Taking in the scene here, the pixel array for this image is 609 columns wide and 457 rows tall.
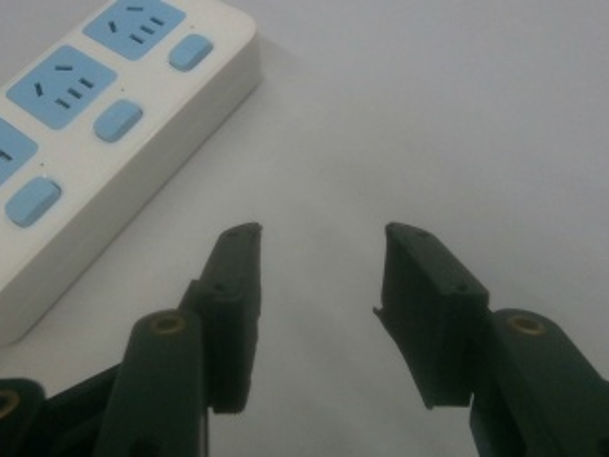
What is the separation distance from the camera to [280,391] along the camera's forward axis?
144 millimetres

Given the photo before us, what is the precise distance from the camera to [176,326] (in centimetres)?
6.9

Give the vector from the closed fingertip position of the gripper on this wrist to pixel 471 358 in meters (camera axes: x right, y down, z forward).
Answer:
(0.026, 0.017, -0.038)

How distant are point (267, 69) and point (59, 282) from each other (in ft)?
0.438

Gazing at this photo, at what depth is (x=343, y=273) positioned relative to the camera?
0.161 meters

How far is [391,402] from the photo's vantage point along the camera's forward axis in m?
0.143

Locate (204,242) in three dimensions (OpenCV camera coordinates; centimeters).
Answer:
(-4.0, 0.6, 16.6)

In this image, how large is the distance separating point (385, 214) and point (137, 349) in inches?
4.98

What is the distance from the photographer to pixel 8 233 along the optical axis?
0.447 ft

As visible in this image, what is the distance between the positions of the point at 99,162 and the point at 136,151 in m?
0.014

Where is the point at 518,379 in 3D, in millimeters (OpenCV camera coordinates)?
(30, 22, 60)

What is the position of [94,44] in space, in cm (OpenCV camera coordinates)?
(-9.0, -7.8, 17.1)

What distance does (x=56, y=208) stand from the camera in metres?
0.140

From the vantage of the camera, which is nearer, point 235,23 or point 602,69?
point 235,23

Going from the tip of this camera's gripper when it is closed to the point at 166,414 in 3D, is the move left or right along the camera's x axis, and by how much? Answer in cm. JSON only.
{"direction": "left", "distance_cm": 2.1}

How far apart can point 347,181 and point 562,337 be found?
0.118 metres

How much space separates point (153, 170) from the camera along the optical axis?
163mm

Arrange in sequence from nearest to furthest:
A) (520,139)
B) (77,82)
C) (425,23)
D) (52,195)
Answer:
(52,195), (77,82), (520,139), (425,23)

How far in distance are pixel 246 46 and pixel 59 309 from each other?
130 mm

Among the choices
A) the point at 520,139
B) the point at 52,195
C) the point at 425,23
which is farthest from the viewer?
the point at 425,23

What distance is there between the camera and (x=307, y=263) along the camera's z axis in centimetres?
16.3

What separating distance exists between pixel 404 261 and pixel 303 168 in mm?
100

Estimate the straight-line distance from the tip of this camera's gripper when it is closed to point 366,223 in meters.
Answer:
0.062

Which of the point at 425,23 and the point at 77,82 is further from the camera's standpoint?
the point at 425,23

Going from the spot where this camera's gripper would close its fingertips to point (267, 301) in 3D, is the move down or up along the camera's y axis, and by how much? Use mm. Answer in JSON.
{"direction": "down", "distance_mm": 21}

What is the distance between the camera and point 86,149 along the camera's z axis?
0.150 m

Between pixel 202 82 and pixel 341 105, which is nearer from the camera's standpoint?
pixel 202 82
